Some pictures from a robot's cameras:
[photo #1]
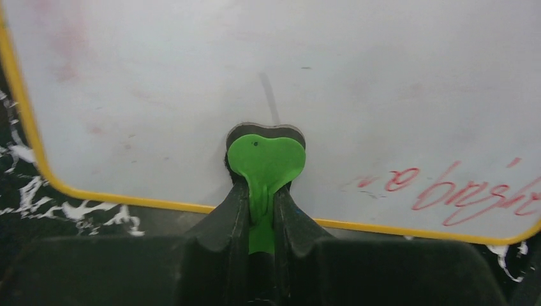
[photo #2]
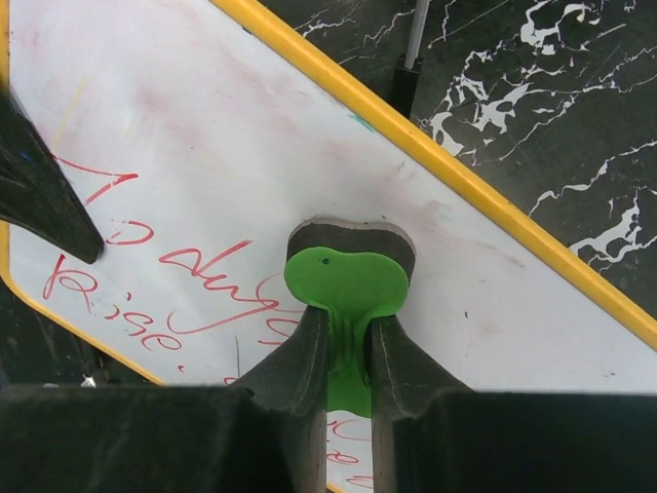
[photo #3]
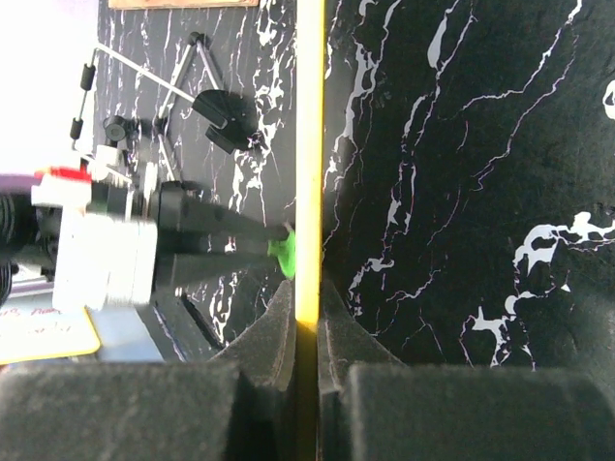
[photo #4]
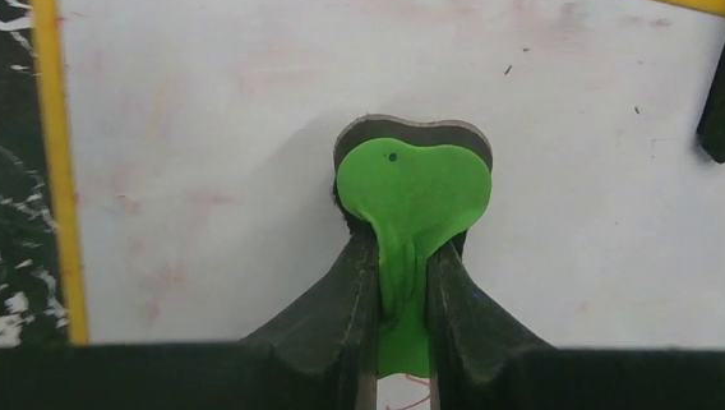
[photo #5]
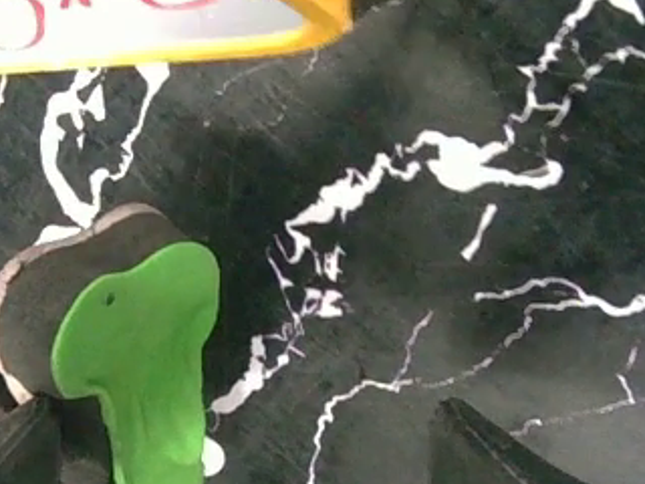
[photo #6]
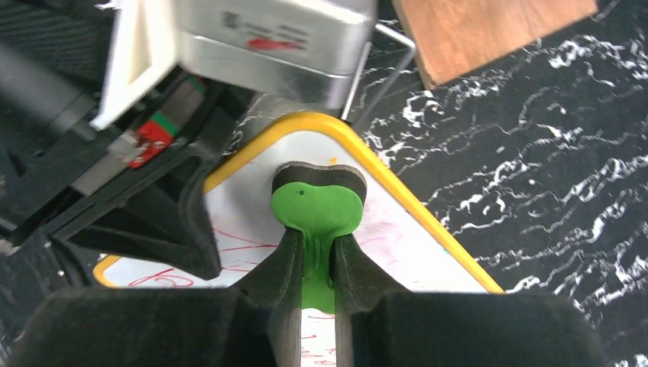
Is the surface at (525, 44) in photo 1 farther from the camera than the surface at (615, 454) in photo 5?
No.
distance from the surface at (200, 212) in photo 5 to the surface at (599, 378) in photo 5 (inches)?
3 inches.
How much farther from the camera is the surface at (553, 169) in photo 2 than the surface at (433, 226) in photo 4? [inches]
5 inches.
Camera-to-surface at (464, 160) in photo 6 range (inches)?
14 inches.
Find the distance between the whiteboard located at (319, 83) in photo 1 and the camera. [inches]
5 inches.
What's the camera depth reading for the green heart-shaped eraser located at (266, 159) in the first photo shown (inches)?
5 inches.
